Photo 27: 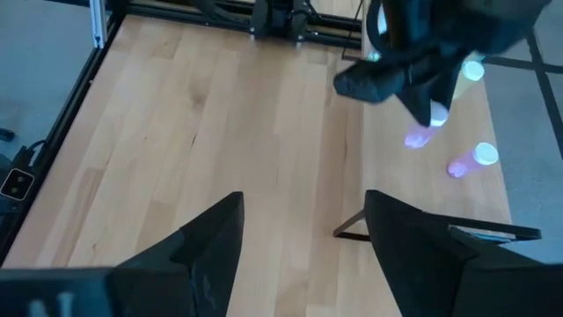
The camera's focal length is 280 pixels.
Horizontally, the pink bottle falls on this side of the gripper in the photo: right
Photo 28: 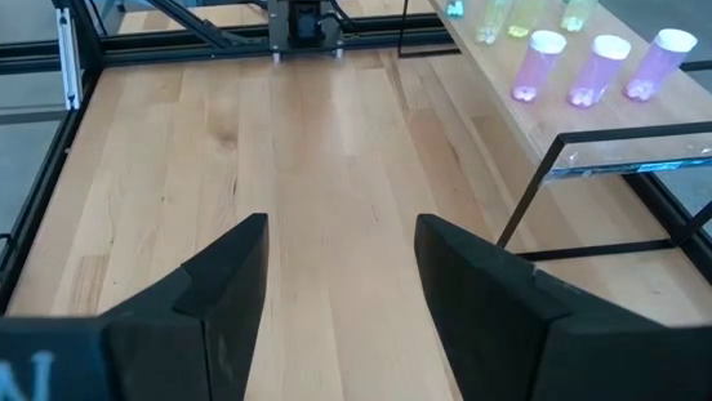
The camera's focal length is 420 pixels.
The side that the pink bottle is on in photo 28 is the right.
